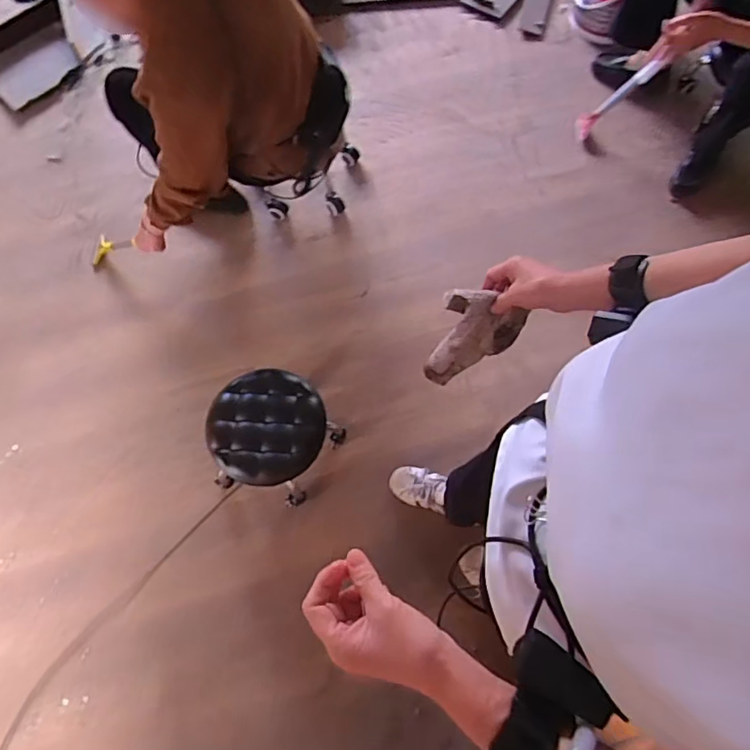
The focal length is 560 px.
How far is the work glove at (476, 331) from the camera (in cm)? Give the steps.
Opposite edges: (472, 289), (443, 386)
Real size ~ 13.7 cm
Apparent size = sqrt((472 - 443)**2 + (386 - 289)**2) = 101 px
Depth = focal length * real size / apparent size = 560 * 13.7 / 101 = 76.0 cm
